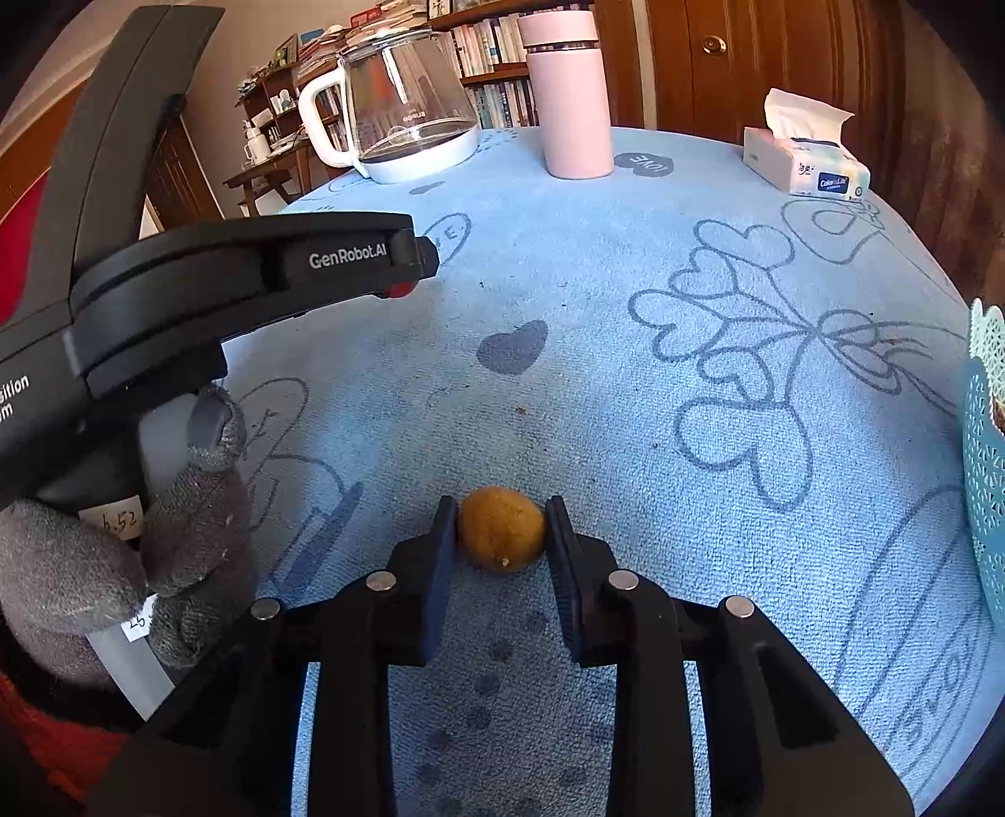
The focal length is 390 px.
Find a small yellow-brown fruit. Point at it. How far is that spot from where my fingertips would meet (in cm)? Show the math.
Where the fingertips would meet: pixel (501, 518), depth ≈ 12.9 cm
Small yellow-brown fruit: pixel (501, 530), depth ≈ 10.4 cm
Forward = object depth - fingertip depth = 10.4 - 12.9 = -2.5 cm
Right of the fingertips ≈ 0.0 cm
Down from the fingertips ≈ -0.4 cm
Total distance = sqrt(forward^2 + right^2 + down^2) = sqrt((-2.5)^2 + 0.0^2 + (-0.4)^2) = 2.5 cm
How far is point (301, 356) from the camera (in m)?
0.204
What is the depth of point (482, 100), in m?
1.018
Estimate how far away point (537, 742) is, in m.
0.079
